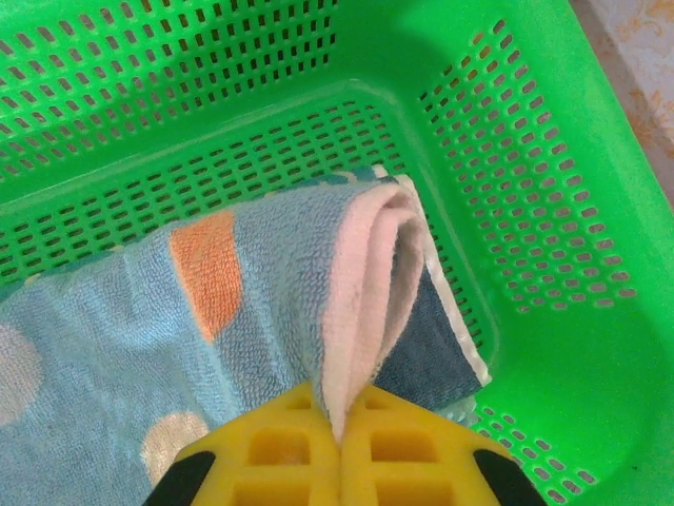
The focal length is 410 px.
**Estimate how far pixel (156,251) lies from pixel (38,353) in the physical scene.
A: 0.339 m
B: 0.076 m
C: 0.161 m
D: 0.714 m**
B

**Give the depth of pixel (590,99) relative to the camera.
A: 0.152 m
B: 0.088 m**
A

**Length of the straight line joining pixel (590,99) and pixel (147,132)?
A: 0.113 m
B: 0.199 m
C: 0.350 m**
B

